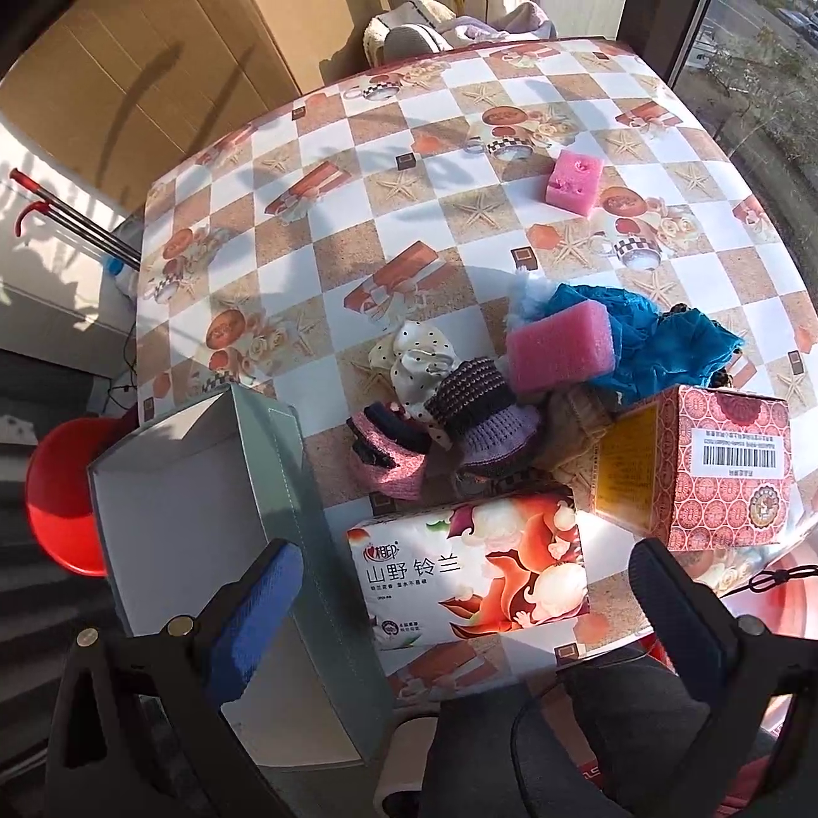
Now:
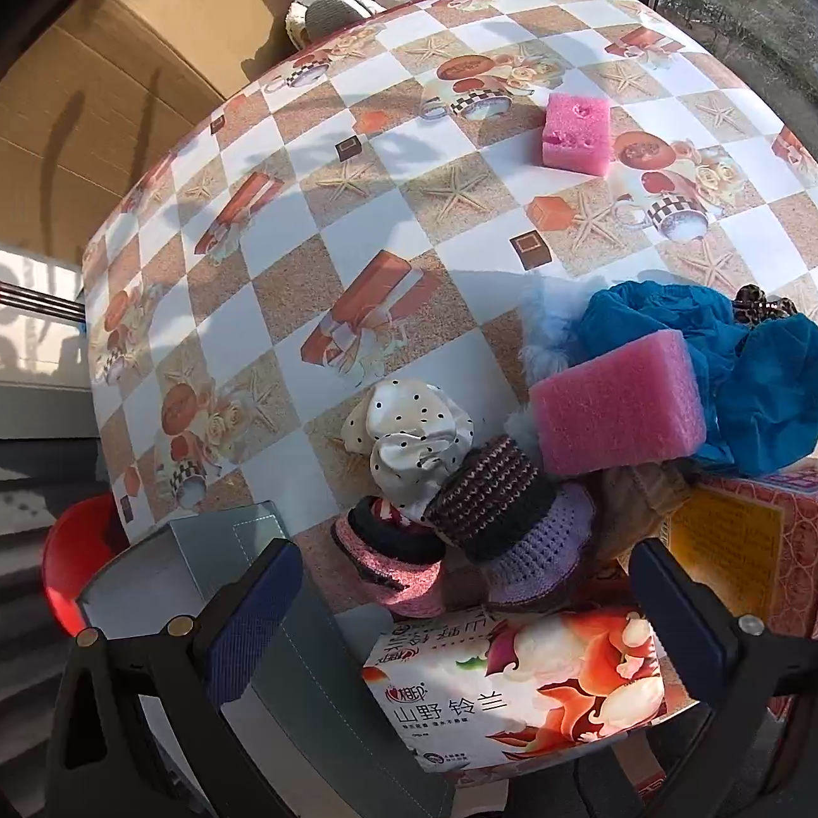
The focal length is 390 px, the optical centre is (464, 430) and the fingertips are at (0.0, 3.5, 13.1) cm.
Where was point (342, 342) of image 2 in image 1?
[378, 298]
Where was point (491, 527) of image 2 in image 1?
[471, 405]
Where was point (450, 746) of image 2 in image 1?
[407, 612]
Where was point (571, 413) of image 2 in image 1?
[531, 348]
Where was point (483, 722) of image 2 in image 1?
[438, 586]
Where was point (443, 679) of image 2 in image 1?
[414, 539]
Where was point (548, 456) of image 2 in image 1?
[513, 379]
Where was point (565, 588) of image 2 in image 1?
[515, 461]
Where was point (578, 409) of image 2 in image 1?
[534, 345]
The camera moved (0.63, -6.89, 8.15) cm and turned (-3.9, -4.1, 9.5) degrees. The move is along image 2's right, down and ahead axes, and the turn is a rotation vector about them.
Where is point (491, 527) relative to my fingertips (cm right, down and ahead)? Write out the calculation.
In image 1: (471, 405)
Lens distortion: small
Without the rotation = (471, 405) rotated by (3.9, 4.1, -9.5) degrees = (493, 375)
Disparity in y = 375 - 527 = -152 px
Pixels from centre = 375 - 430 = -55 px
Depth = (focal length * move down - pixels from centre * move ahead) / disparity = (390 * (-6.89) - (-55) * 8.15) / (-152) = (-2687.1 - (-448.25)) / (-152) = -2238.85 / (-152) = 14.7 cm
Right of the camera = (x - centre x) * depth / focal length = (491 - 464) * 14.7 / 390 = 1.0 cm
Down from the camera = (y - centre y) * depth / focal length = (527 - 430) * 14.7 / 390 = 3.7 cm
Offset = (right, down, depth) - fingertips = (1.0, 3.7, 14.7) - (0.0, 3.5, 13.1) = (1.0, 0.2, 1.6) cm
Between the fingers? no
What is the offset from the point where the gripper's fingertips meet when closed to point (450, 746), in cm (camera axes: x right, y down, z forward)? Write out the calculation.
In image 1: (407, 612)
Lens distortion: too large to triangulate
Estimated depth ≈ 16.5 cm
Right of the camera ≈ -0.8 cm
Down from the camera ≈ 17.6 cm
Offset = (right, down, depth) - fingertips = (-0.8, 17.6, 16.5) - (0.0, 3.5, 13.1) = (-0.8, 14.1, 3.4) cm
Between the fingers? no
